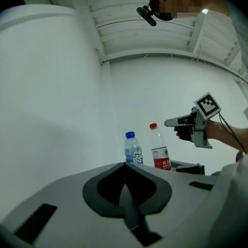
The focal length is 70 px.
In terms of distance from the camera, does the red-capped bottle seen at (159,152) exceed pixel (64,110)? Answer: No.
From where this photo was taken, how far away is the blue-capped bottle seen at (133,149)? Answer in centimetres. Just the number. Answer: 25.9
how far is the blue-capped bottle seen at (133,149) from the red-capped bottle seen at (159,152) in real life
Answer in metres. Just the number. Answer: 0.096
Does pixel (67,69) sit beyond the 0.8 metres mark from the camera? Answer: No.
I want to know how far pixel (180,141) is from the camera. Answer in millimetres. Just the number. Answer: 635
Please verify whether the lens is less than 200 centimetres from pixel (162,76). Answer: Yes.
